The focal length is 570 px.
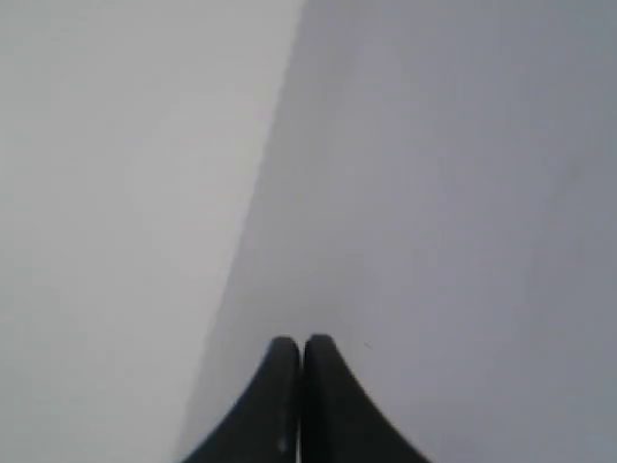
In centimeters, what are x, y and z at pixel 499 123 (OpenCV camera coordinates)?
(9.9, -5.6, 29.7)

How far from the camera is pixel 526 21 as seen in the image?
1.009ft

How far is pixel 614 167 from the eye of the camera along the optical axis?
290mm

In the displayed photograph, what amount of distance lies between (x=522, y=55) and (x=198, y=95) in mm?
175

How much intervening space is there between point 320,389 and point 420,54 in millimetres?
253

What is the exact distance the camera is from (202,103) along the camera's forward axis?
312 millimetres

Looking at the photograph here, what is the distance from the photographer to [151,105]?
31.4 centimetres

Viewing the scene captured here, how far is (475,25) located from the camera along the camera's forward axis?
30.9 centimetres

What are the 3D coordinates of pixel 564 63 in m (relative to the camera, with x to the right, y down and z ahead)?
(0.135, -0.088, 0.301)

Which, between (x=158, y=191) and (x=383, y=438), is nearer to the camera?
(x=383, y=438)

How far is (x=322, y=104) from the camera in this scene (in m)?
0.307

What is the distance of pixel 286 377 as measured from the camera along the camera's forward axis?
97 mm

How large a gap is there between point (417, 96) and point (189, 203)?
0.443ft

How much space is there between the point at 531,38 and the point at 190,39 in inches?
7.31

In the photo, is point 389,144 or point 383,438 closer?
point 383,438

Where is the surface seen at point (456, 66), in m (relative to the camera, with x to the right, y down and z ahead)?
(0.079, -0.089, 0.305)

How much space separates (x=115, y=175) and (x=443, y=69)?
0.186 meters

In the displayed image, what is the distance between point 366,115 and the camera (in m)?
0.304

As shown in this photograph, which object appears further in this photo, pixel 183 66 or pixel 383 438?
pixel 183 66

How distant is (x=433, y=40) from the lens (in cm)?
30.9

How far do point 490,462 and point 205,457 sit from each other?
0.241 m
